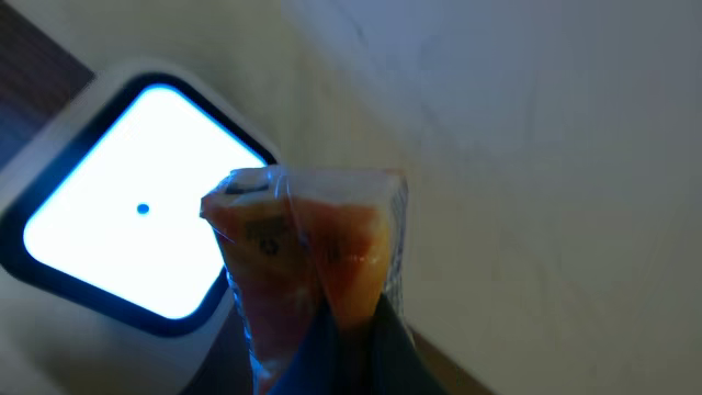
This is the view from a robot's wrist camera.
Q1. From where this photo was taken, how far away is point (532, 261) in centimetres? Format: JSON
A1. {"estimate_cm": 24.8}

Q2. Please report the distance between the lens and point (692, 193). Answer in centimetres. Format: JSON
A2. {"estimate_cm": 19.4}

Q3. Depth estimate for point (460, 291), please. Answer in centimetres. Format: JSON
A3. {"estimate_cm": 27.6}

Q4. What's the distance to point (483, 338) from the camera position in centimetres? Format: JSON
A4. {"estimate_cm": 30.7}

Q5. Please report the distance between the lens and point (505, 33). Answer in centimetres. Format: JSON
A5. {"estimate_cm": 16.0}

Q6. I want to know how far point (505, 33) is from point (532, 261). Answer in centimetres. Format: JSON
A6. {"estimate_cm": 15.9}

